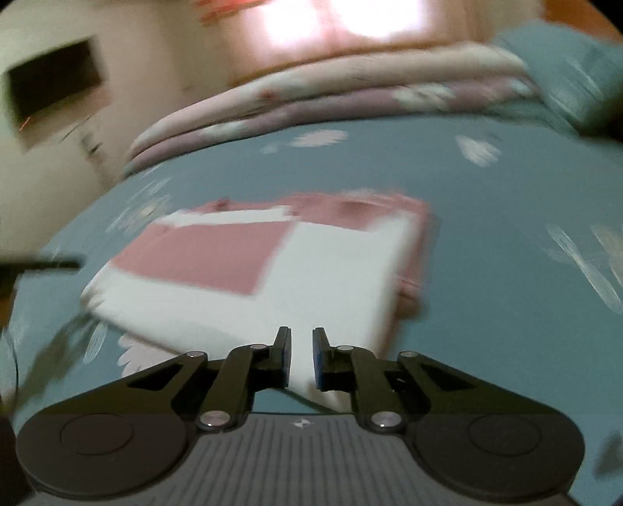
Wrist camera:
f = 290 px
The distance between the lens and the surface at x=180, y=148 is 108.7 cm.
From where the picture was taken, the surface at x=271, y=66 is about 202.7 cm away.
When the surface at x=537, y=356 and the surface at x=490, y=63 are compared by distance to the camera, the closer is the surface at x=537, y=356.
